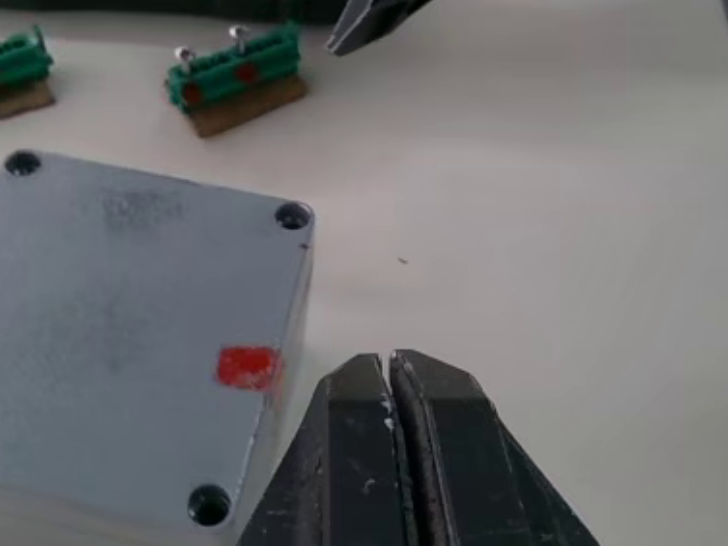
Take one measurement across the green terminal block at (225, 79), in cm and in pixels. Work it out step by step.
Real size ≈ 4.6 cm
Edge pixels: (172, 101), (298, 50)
Size in the image = sqrt((298 - 172)^2 + (101 - 50)^2) = 136 px
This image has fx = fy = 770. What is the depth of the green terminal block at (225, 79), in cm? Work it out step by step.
Distance from the camera = focal length * real size / size in the image = 770 * 4.6 / 136 = 26.0 cm
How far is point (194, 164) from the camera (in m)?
0.24
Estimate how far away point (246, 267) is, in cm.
15.6
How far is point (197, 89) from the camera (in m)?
0.25
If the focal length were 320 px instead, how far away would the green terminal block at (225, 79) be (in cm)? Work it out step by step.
Distance from the camera = focal length * real size / size in the image = 320 * 4.6 / 136 = 10.8 cm
